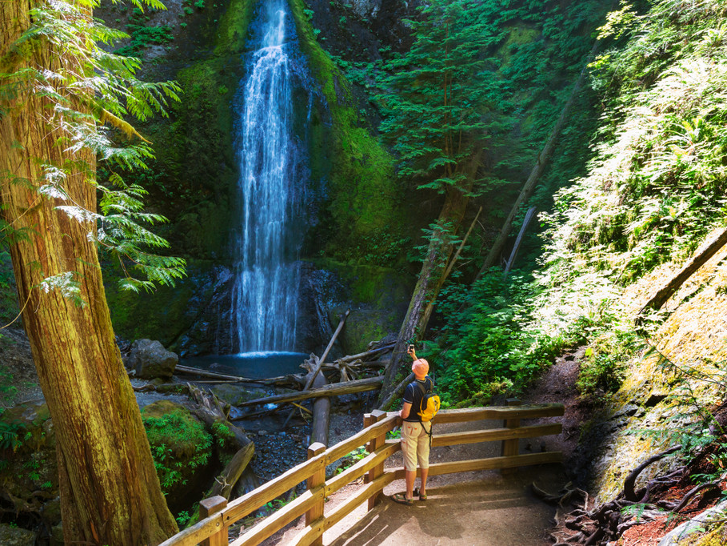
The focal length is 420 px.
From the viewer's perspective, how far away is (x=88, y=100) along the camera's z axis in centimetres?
346

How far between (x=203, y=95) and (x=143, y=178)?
4071 millimetres

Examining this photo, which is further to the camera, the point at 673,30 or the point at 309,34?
the point at 309,34

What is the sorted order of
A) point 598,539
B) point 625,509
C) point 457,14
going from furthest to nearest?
1. point 457,14
2. point 598,539
3. point 625,509

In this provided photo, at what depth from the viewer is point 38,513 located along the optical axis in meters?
6.07

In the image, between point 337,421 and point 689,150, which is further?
point 337,421

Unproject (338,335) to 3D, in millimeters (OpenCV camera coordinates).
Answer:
(-840, 2099, 14156)

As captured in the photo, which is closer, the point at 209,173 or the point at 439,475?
the point at 439,475

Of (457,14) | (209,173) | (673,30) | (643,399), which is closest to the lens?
(643,399)

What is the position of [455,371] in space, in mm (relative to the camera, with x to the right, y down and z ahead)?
(1768, 1907, 8233)

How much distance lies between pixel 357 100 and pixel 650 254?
563 inches

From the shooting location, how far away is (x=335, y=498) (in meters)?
5.23

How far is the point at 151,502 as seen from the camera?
455 centimetres

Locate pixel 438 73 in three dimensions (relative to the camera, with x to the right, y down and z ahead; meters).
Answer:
(2.26, -6.03, 12.88)

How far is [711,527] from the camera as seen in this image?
2718mm

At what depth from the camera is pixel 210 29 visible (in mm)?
18684

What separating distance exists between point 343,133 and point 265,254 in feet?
18.4

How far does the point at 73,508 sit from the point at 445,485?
3992 millimetres

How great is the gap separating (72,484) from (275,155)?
14.0m

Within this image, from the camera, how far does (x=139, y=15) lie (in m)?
18.1

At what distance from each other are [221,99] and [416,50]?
26.2 feet

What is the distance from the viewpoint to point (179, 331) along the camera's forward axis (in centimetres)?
1498

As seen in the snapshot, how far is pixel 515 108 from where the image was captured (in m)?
14.0
